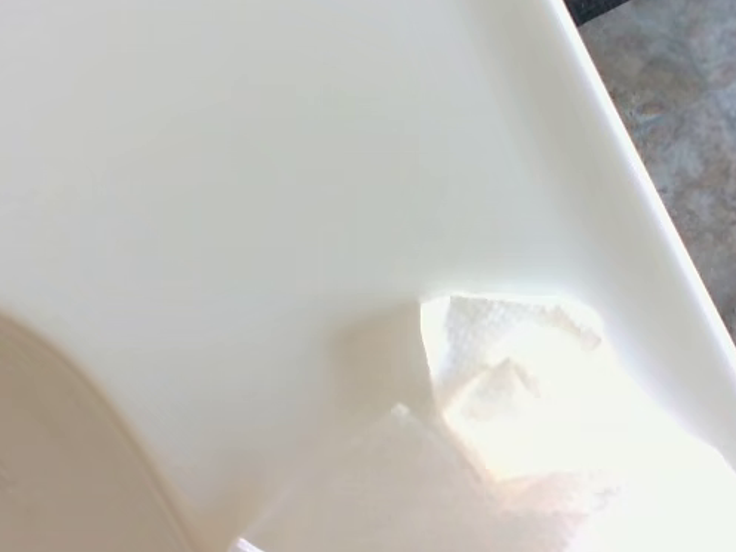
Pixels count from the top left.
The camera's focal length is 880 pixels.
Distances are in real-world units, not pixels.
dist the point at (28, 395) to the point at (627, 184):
6.1 in
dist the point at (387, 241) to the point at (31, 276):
3.3 in
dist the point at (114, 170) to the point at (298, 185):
1.7 in
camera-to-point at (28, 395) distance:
8.8 in
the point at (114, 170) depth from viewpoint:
8.5 in
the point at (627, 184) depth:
8.4 in
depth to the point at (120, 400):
8.6 in
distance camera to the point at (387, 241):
8.5 in
